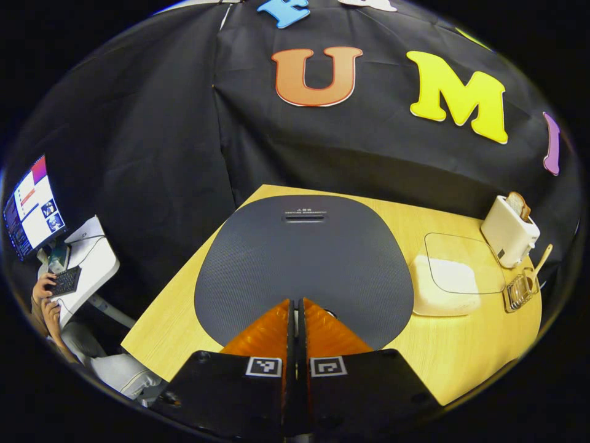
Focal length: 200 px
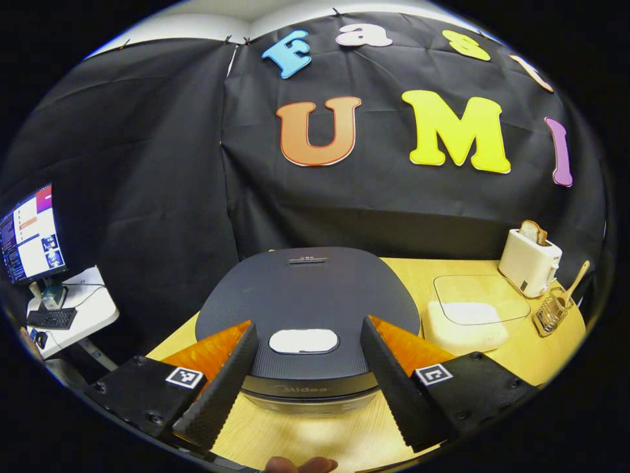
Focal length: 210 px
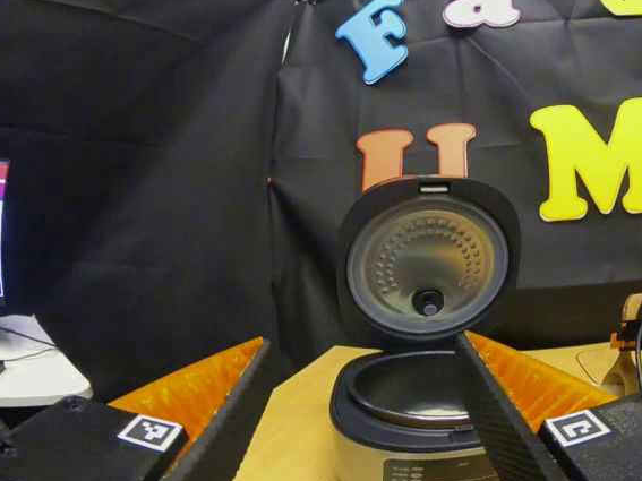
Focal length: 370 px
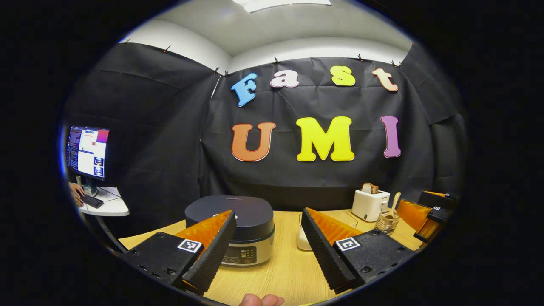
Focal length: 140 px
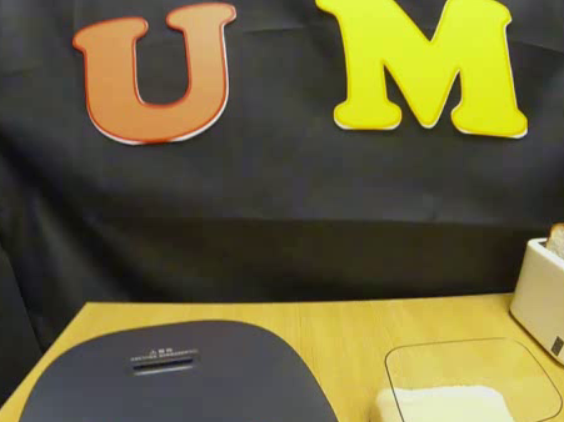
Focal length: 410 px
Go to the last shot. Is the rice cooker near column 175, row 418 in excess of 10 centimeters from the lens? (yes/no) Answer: yes
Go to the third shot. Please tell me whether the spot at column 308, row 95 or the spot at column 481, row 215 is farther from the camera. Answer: spot at column 308, row 95
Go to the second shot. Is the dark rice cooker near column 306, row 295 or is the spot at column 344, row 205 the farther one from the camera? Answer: spot at column 344, row 205
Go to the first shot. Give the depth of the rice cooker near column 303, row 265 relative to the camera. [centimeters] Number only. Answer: 17.3
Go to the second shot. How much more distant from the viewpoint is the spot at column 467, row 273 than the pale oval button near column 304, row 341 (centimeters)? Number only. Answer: 34.6
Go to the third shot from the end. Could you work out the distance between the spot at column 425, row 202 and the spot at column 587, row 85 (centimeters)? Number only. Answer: 62.4
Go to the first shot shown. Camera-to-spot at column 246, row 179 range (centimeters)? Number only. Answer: 82.8
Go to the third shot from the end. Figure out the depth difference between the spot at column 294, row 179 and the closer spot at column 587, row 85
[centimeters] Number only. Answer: 44.0
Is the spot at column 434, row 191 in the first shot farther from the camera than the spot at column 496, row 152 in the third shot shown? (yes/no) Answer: no
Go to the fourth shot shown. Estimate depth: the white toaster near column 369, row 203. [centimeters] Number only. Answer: 43.2
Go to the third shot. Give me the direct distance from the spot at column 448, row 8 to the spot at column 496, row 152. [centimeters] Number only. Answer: 53.1
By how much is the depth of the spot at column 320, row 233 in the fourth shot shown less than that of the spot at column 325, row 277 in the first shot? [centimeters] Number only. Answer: 7.2
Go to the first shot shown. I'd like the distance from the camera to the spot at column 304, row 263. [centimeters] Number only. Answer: 17.4
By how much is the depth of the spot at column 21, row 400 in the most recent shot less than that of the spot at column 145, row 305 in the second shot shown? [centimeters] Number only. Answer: 20.7
